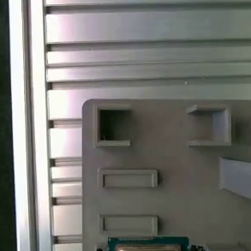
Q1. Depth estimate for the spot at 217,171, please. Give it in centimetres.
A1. 34.8 centimetres

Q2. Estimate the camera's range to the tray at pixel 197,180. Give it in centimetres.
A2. 34.7 centimetres

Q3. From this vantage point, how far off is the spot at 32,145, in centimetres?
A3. 35.6 centimetres

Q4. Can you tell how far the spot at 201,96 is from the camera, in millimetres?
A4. 358 millimetres

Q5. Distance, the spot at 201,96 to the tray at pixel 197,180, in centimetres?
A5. 8.8 centimetres

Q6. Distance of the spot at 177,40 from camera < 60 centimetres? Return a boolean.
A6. true

